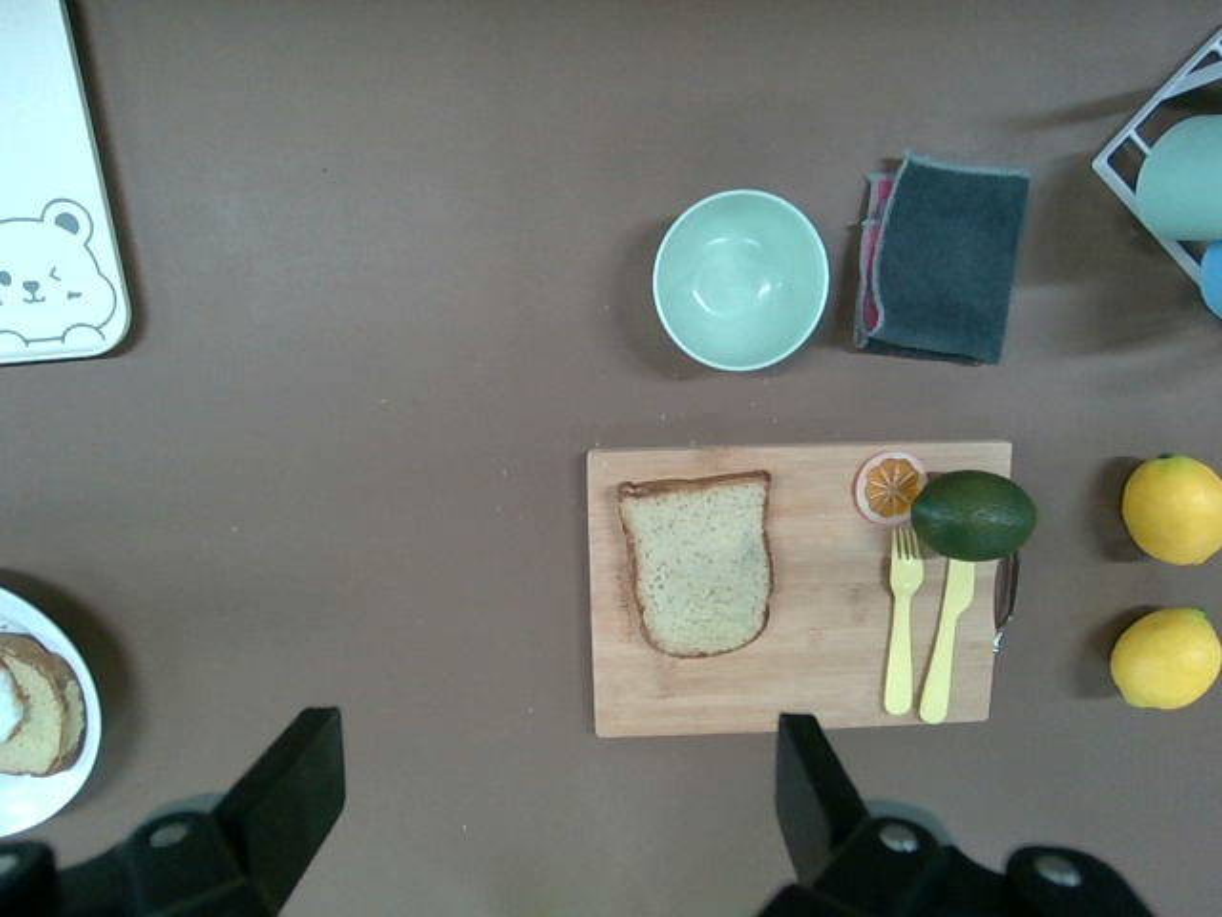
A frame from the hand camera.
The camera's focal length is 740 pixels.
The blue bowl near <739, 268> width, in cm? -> It measures about 11.8 centimeters.
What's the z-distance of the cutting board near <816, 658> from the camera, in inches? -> It's roughly 23.5 inches from the lens.
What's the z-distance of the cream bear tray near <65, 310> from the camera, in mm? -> Looks like 538 millimeters.
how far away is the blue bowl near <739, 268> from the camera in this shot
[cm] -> Depth: 53.8 centimeters.
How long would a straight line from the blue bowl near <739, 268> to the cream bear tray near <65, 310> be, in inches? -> It comes to 19.5 inches.
